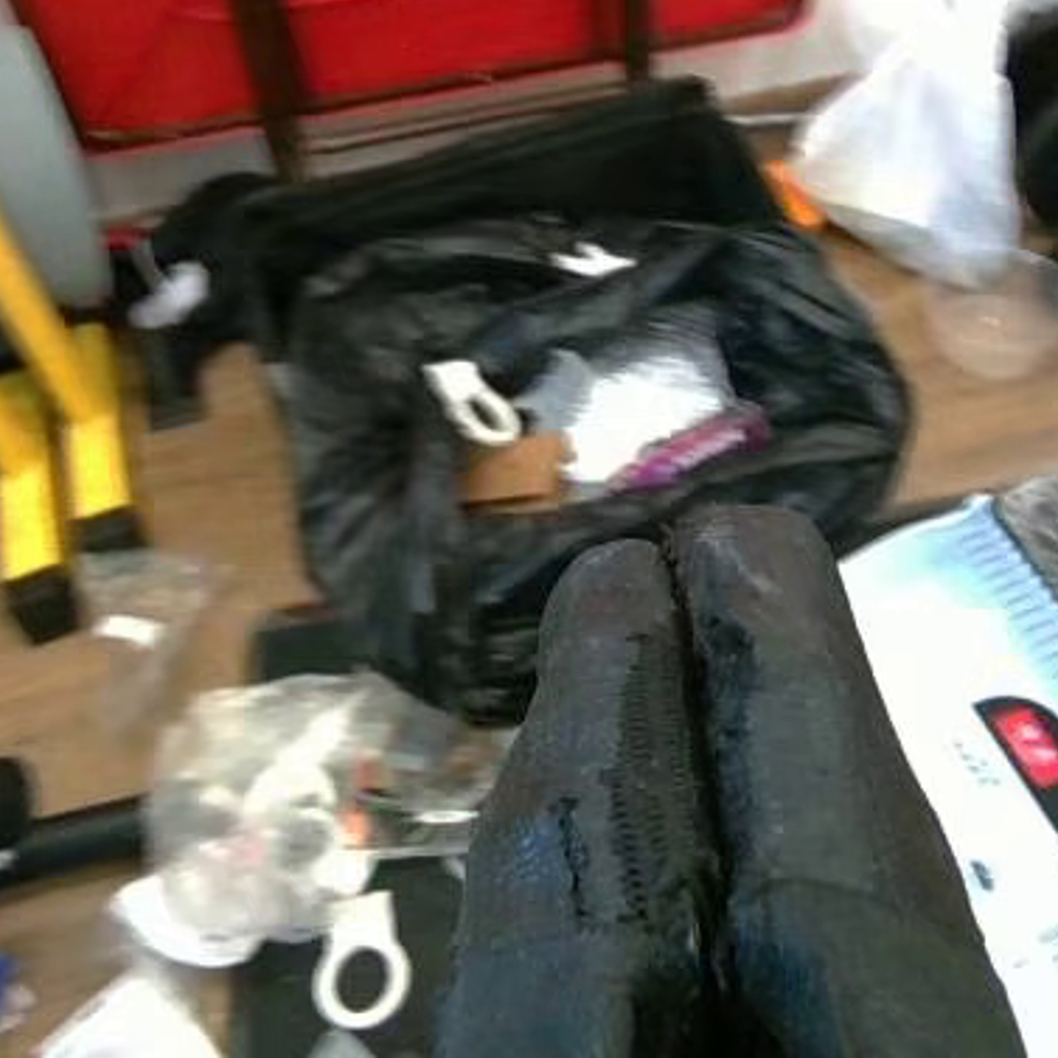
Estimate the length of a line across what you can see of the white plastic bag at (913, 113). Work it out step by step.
True span ≈ 21.0 cm
Edges: (817, 111), (1010, 117)
Span in pixels = √((1010 - 817)² + (117 - 111)²) = 193 px
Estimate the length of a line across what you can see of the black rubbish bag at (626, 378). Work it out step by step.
True span ≈ 48.0 cm
Edges: (308, 555), (826, 268)
Span in pixels = √((826 - 308)² + (555 - 268)²) = 592 px
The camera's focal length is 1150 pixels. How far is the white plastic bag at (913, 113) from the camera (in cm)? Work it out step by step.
Depth = focal length × true span / span in pixels = 1150 × 21.0 / 193 = 125.1 cm
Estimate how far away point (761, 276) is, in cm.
98.1
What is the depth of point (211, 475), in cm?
117.4
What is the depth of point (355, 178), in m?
0.99
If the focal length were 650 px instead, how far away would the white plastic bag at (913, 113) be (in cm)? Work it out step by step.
Depth = focal length × true span / span in pixels = 650 × 21.0 / 193 = 70.7 cm
